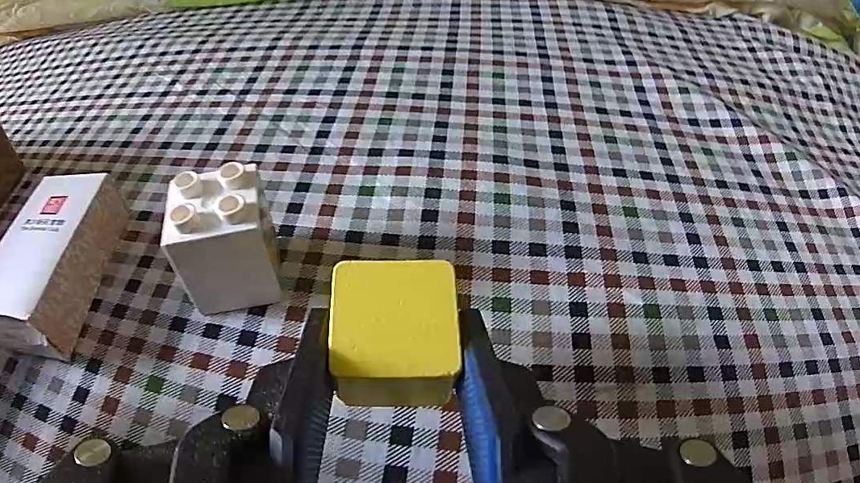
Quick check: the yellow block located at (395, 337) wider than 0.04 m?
No.
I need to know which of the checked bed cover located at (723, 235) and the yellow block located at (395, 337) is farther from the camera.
The checked bed cover.
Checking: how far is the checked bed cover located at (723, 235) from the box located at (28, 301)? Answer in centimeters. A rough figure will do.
27 cm.
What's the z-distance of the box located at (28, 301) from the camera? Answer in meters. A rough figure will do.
0.13 m.
